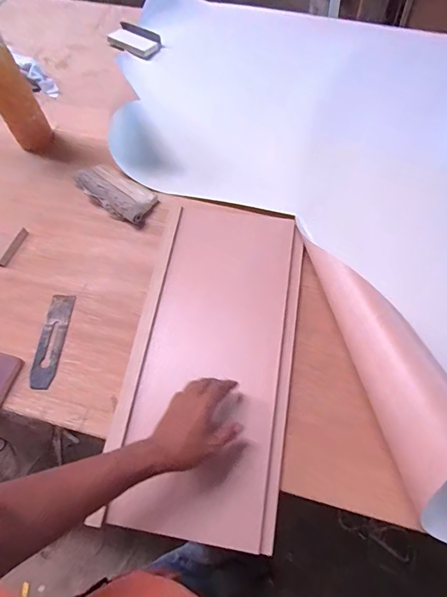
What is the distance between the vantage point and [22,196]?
0.981 metres

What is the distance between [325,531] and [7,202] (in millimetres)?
1339

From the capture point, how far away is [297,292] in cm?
71.7

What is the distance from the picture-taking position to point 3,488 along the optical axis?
403mm

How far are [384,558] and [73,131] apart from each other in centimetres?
155.6

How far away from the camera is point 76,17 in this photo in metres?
1.129

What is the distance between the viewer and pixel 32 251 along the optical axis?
0.823 meters

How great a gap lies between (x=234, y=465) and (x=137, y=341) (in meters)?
0.256

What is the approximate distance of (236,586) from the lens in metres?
1.117

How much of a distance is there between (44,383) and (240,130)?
81.7cm

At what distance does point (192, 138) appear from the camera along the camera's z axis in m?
1.010

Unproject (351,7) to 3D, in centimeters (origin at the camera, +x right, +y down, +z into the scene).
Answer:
(65.9, -149.2, 199.1)

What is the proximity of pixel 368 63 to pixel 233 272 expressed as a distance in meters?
0.915

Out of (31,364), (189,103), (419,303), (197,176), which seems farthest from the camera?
(189,103)

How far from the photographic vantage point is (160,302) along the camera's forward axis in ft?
2.302

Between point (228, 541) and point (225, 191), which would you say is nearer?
point (228, 541)

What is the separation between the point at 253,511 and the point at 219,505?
4.9 centimetres

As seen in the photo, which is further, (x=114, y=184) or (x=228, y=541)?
(x=114, y=184)

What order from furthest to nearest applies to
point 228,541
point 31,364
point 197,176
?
point 197,176, point 31,364, point 228,541

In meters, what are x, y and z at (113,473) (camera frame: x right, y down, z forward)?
(-0.131, 0.207, 0.461)

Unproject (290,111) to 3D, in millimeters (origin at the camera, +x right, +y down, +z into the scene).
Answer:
(188, -529, 1096)

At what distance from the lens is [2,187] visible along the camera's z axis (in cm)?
97.2
